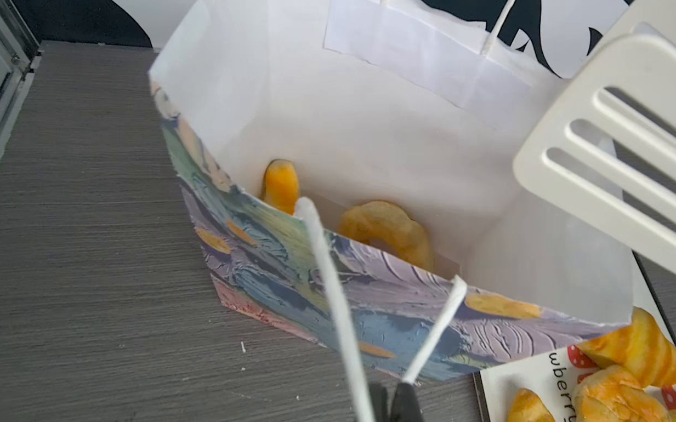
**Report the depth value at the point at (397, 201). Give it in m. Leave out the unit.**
0.348

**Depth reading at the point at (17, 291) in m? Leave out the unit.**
0.376

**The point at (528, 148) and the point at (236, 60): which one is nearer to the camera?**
point at (528, 148)

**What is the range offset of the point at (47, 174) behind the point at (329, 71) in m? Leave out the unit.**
0.170

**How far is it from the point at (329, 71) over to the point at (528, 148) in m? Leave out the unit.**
0.182

